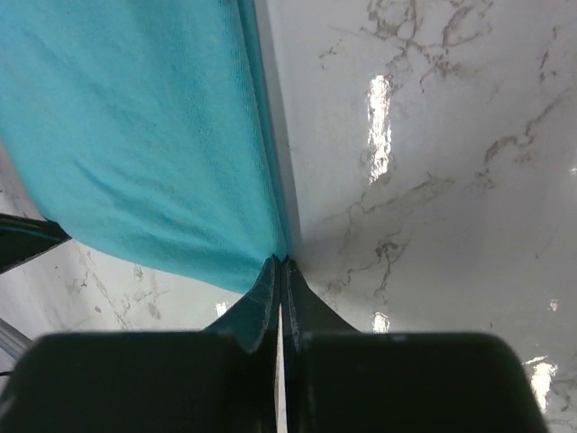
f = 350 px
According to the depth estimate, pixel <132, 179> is 18.2 cm from the camera.
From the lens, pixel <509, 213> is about 9.7 cm away.
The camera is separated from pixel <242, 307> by 9.3 cm.
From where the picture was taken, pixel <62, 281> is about 32.3 cm away.
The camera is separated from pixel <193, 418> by 2.9 cm.
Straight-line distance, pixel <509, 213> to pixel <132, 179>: 16.7 cm.
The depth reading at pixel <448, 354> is 3.2 cm.
